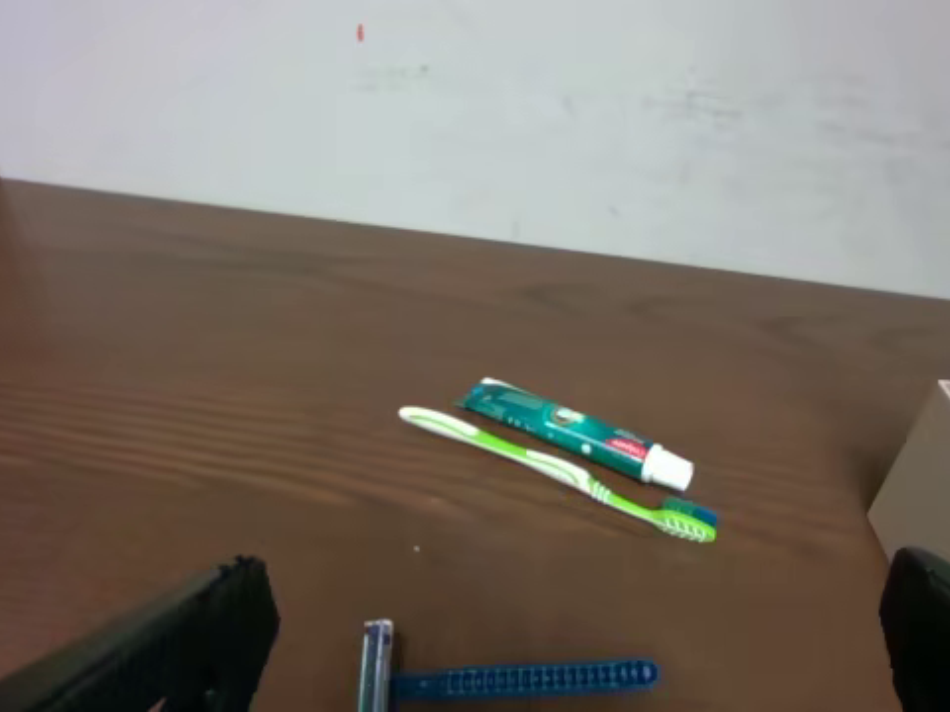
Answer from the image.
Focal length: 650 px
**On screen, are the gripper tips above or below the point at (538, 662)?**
In the photo, the gripper tips are above the point at (538, 662).

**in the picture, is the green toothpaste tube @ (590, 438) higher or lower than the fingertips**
The green toothpaste tube @ (590, 438) is higher in the picture.

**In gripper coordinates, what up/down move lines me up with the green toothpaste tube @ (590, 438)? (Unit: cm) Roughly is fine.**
The TCP, moving up or down in gripper coordinates to center on the green toothpaste tube @ (590, 438), needs to go 12 cm down.

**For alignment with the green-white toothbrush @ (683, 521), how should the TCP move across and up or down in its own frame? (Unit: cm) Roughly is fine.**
Go 6 cm to the right and 14 cm down.

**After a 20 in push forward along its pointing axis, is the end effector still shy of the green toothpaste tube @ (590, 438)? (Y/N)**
N

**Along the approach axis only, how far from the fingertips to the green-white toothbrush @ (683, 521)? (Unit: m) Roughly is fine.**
Around 0.18 m forward.

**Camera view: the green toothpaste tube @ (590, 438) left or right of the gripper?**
From what I can see, right.

